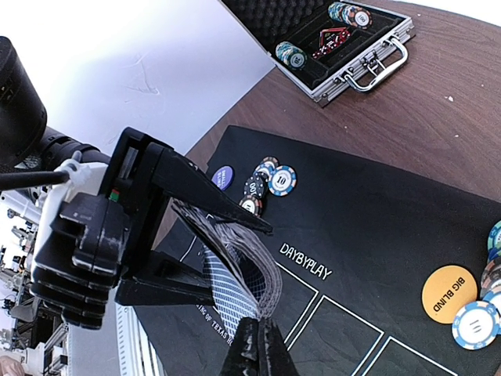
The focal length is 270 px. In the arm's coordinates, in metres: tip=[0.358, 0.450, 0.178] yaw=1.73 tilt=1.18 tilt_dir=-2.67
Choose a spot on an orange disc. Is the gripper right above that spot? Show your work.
Orange disc: at (449, 289)
Spot straight below the gripper: (366, 337)
Gap right in the picture ≈ 0.080 m
Gap up in the picture ≈ 0.021 m
Picture right, in the arm's axes = (cos(yaw), sin(yaw)) = (cos(1.73), sin(1.73)) = (-0.159, 0.987)
Picture up, in the arm's axes = (-sin(yaw), cos(yaw)) = (-0.987, -0.159)
Move = gap right * picture right + gap up * picture up = 0.080 * (-0.159, 0.987) + 0.021 * (-0.987, -0.159) = (-0.033, 0.076) m
Target = tip + move = (0.358, 0.450) + (-0.033, 0.076) = (0.325, 0.526) m
Length of the move = sqrt((-0.033)^2 + 0.076^2) = 0.083 m
Lined up (within 0.02 m)? 0.083 >= 0.02, so no
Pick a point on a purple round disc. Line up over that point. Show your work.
Purple round disc: at (223, 176)
Spot straight below the gripper: (366, 337)
Gap right in the picture ≈ -0.175 m
Gap up in the picture ≈ 0.265 m
Picture right, in the arm's axes = (cos(yaw), sin(yaw)) = (cos(1.73), sin(1.73)) = (-0.159, 0.987)
Picture up, in the arm's axes = (-sin(yaw), cos(yaw)) = (-0.987, -0.159)
Move = gap right * picture right + gap up * picture up = -0.175 * (-0.159, 0.987) + 0.265 * (-0.987, -0.159) = (-0.234, -0.215) m
Target = tip + move = (0.358, 0.450) + (-0.234, -0.215) = (0.124, 0.235) m
Length of the move = sqrt((-0.234)^2 + (-0.215)^2) = 0.318 m
Lined up to begin with (within 0.02 m)? 0.318 >= 0.02, so no
